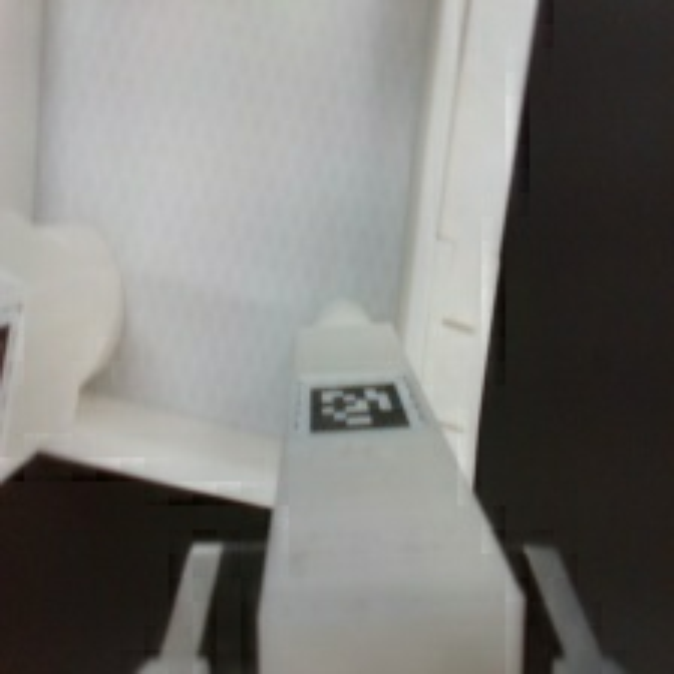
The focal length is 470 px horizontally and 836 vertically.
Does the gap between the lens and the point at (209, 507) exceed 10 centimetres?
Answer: Yes.
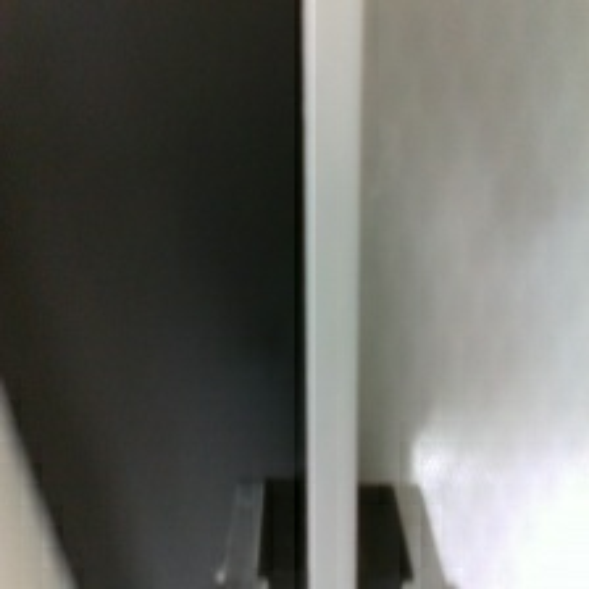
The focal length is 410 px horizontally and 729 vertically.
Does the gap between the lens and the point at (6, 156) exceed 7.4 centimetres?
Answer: Yes.
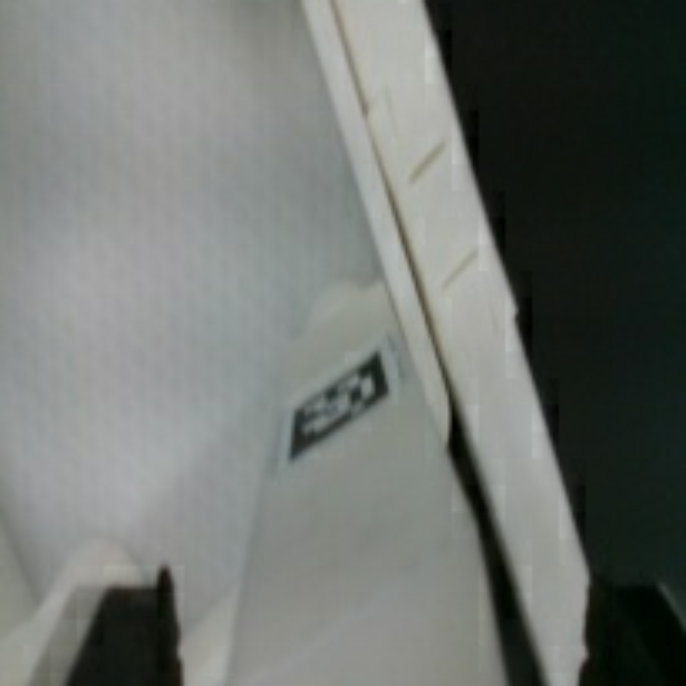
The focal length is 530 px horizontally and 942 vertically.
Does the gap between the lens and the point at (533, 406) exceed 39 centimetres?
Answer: No.
